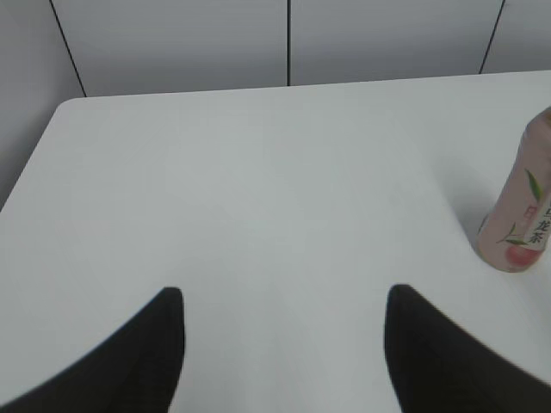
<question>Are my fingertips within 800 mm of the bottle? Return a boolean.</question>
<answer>true</answer>
